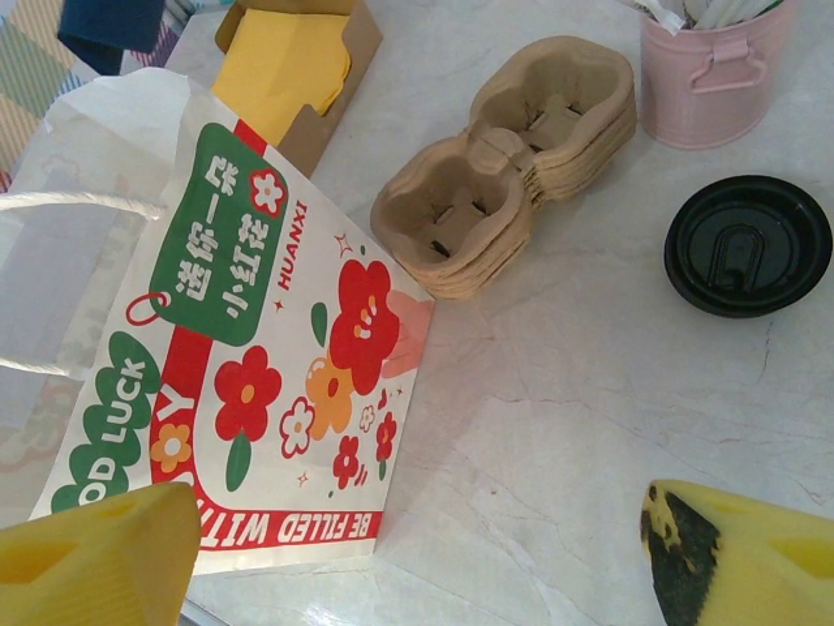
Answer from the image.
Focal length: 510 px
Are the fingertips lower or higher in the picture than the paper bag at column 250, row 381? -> Lower
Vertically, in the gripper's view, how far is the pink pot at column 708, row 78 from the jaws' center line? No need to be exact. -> 6 centimeters up
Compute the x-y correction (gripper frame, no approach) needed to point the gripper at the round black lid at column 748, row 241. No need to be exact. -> 22 centimeters right, 3 centimeters down
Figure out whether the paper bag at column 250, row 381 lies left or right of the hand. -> Left
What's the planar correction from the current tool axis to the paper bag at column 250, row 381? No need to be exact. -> 8 centimeters left, 7 centimeters down
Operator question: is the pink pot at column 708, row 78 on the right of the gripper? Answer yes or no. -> Yes
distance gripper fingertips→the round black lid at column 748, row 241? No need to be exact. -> About 34 centimeters
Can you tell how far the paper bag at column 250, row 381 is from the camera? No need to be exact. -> About 25 centimeters
